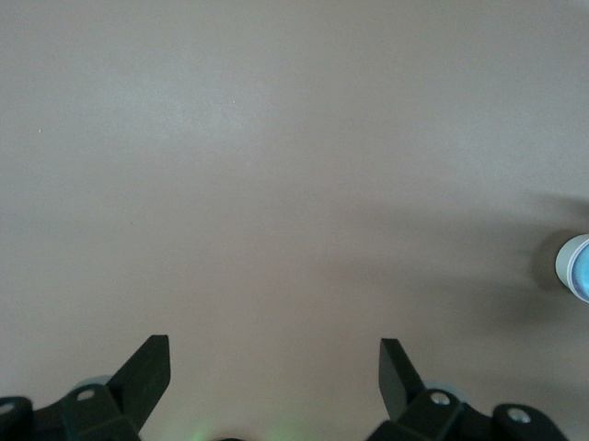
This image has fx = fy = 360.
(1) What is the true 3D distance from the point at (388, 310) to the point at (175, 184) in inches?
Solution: approximately 17 in
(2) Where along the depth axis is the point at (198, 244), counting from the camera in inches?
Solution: approximately 24 in
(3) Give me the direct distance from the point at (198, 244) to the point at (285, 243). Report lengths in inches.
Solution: approximately 6 in
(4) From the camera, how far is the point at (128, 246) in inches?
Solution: approximately 24 in
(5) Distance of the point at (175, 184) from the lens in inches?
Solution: approximately 23 in
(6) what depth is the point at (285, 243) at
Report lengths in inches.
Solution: approximately 24 in
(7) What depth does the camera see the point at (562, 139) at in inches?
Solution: approximately 22 in
